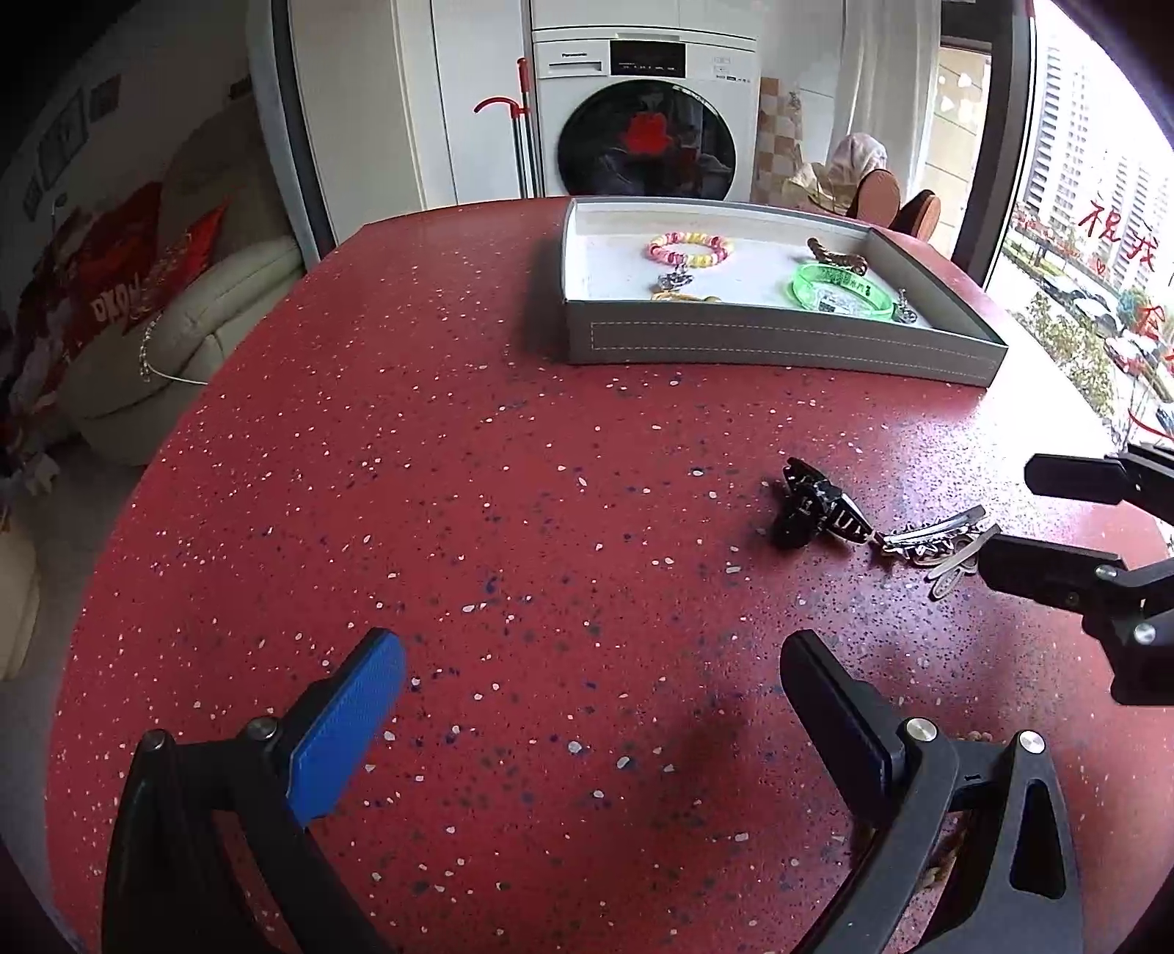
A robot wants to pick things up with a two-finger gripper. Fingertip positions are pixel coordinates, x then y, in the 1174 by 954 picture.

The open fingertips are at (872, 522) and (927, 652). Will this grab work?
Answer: No

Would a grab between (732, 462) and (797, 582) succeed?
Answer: No

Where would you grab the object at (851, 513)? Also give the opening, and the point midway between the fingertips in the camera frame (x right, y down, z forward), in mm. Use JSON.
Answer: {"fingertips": [[765, 561], [843, 485]], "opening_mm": 54, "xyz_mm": [80, 6, 154]}

